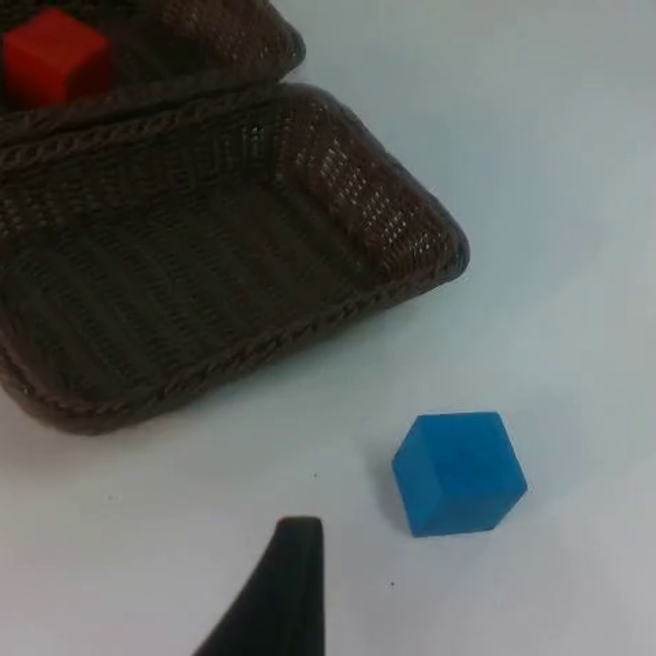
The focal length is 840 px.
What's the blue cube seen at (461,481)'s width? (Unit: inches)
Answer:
2.6 in
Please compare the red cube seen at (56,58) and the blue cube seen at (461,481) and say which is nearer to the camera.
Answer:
the blue cube
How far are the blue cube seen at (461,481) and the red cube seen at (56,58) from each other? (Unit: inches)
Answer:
14.4 in
